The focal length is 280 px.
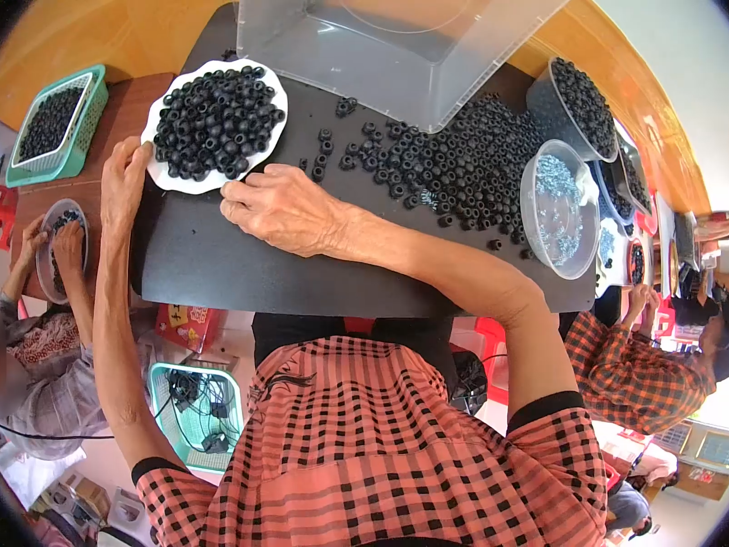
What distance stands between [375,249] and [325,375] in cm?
19.0

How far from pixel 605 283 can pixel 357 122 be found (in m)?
0.797

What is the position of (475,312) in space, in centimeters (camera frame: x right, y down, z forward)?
(11.8, 4.2, 28.1)

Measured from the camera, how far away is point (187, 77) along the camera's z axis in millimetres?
237

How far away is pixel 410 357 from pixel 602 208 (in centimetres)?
63.4

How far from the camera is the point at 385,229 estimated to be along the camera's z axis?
261 mm

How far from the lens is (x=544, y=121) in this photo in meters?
0.374

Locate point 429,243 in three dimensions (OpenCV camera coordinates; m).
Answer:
(0.061, -0.028, 0.262)

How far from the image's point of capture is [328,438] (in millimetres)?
228

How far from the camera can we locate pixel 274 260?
362mm

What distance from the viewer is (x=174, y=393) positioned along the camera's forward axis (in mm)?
710

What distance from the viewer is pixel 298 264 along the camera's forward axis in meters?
0.375

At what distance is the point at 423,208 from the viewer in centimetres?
34.2

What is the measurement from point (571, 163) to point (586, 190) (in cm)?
6.4

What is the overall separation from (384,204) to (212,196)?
208mm

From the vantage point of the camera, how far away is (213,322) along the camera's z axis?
34.53 inches

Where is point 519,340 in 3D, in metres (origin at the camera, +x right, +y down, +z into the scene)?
(0.150, 0.067, 0.237)
